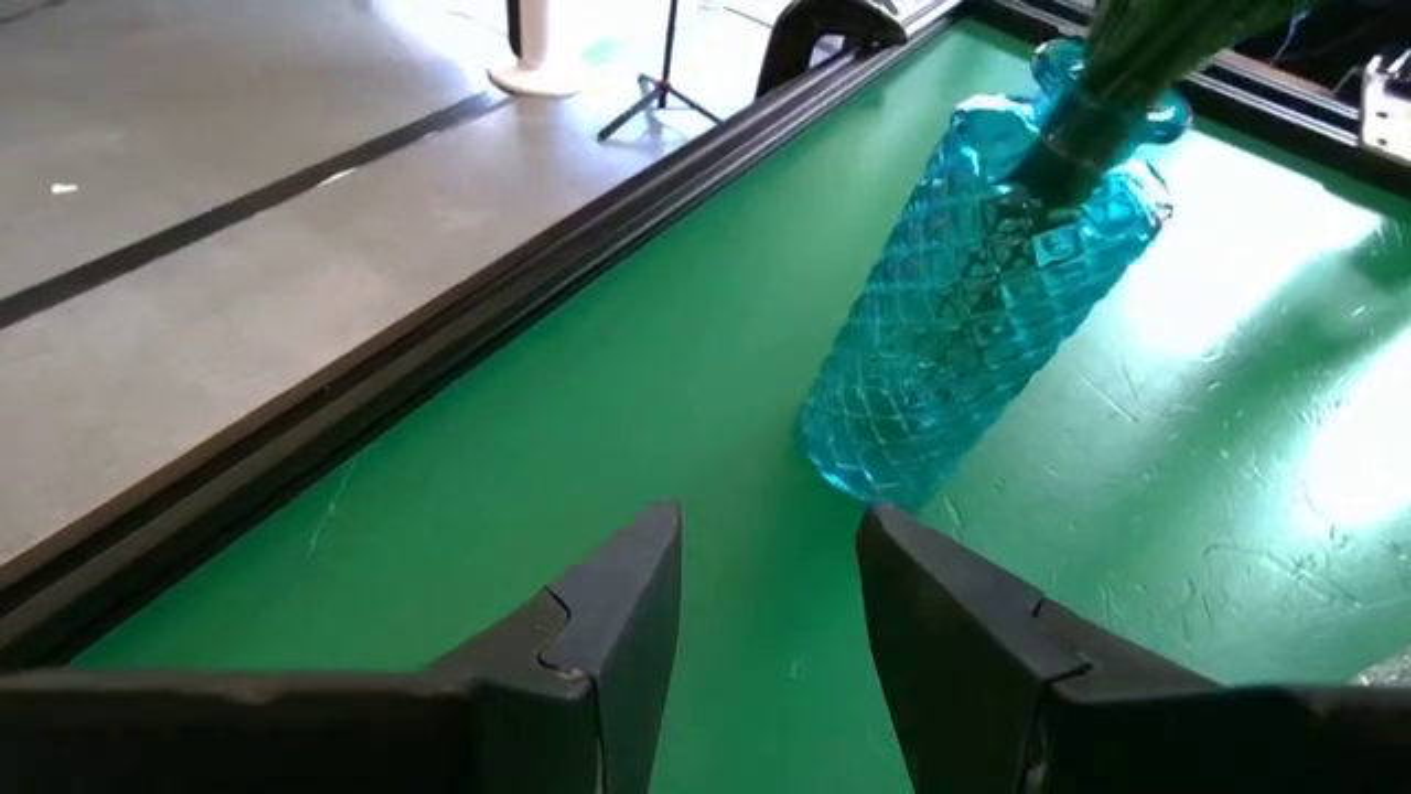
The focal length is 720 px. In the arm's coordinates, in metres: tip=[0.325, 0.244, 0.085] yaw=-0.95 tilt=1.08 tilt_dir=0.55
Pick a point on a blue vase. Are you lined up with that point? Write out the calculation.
Blue vase: at (1037, 210)
Spot straight below the gripper: (699, 733)
Error right in the picture ≈ 0.056 m
Error up in the picture ≈ 0.073 m
Picture right, in the arm's axes = (cos(yaw), sin(yaw)) = (cos(-0.95), sin(-0.95)) = (0.582, -0.813)
Picture up, in the arm's axes = (-sin(yaw), cos(yaw)) = (0.813, 0.582)
Move = error right · picture right + error up · picture up = 0.056 · (0.582, -0.813) + 0.073 · (0.813, 0.582) = (0.092, -0.003) m
New position = tip + move = (0.325, 0.244) + (0.092, -0.003) = (0.417, 0.241) m
Length of the move = √(0.092² + (-0.003)²) = 0.092 m
Lined up (within 0.02 m)? 0.092 ≥ 0.02, so no
